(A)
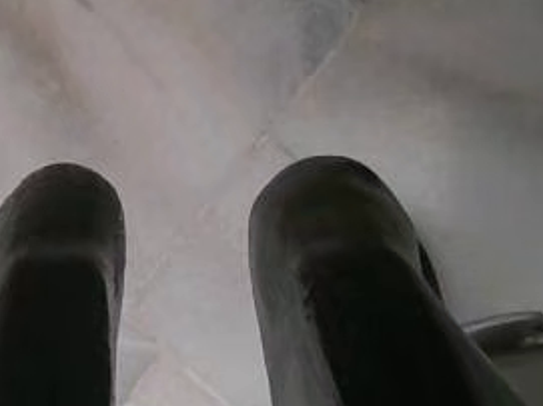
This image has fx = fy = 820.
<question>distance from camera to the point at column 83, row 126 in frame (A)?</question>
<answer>Approximately 59.7 cm.</answer>
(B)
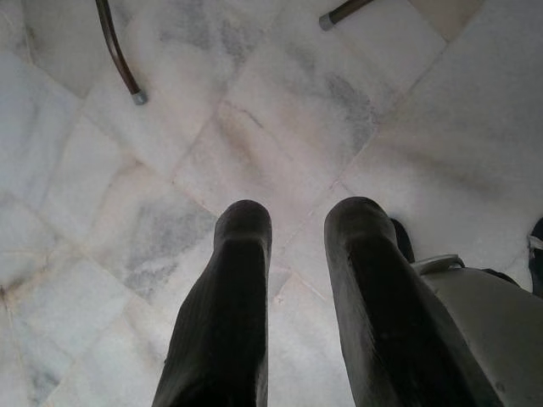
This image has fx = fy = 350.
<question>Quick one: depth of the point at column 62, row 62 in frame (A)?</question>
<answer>Approximately 59.5 cm.</answer>
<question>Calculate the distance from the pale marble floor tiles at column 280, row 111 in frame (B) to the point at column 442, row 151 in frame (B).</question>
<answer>Approximately 27.5 cm.</answer>
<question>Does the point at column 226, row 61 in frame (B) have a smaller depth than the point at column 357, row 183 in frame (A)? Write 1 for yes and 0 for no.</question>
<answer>0</answer>
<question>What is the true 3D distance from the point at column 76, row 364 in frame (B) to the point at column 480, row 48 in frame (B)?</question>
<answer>Approximately 94.7 cm.</answer>
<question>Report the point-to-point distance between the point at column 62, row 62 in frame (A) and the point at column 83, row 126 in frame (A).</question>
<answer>Approximately 5.1 cm.</answer>
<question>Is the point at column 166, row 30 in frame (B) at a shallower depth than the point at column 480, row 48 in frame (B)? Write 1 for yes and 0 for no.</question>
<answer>0</answer>
